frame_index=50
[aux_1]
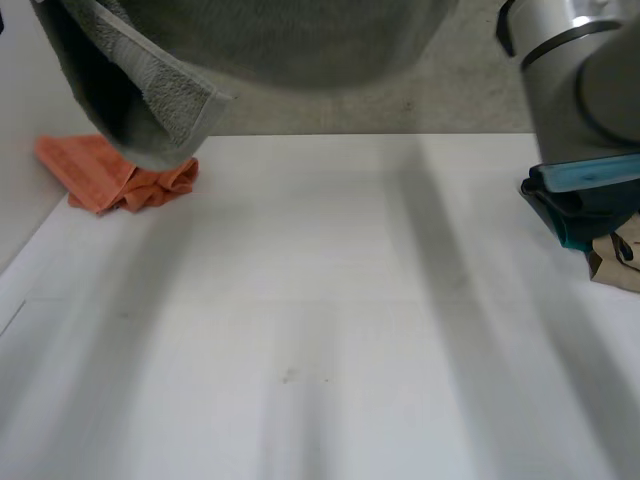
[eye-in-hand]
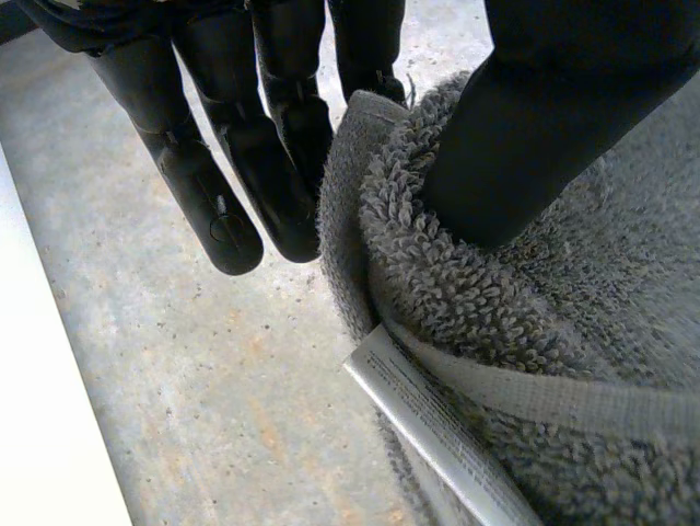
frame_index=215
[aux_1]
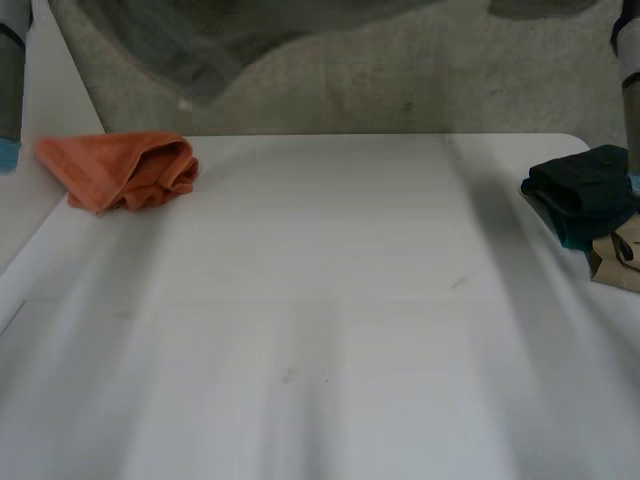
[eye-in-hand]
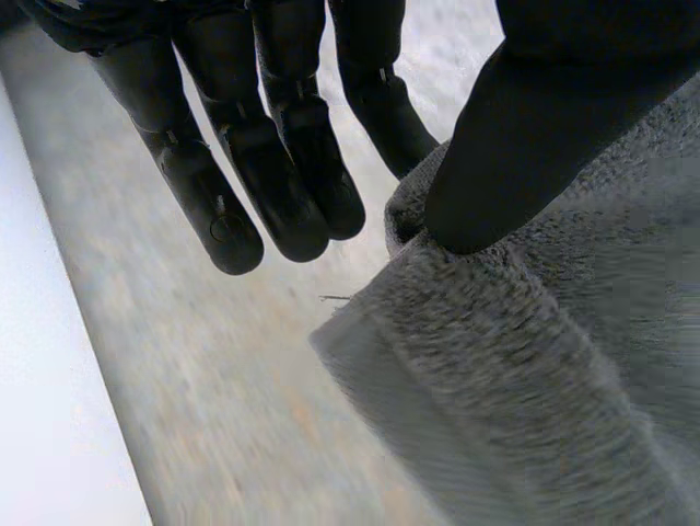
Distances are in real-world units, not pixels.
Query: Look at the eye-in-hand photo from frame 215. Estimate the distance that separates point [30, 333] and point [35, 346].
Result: 2.2cm.
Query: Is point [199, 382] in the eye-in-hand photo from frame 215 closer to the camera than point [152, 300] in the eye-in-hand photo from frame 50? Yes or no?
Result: Yes.
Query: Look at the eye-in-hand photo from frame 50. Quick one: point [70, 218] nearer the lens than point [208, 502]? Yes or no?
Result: No.
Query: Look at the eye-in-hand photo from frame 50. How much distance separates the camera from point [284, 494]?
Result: 57.4cm.
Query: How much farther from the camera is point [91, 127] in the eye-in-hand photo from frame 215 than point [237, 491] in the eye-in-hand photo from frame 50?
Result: 25.0cm.
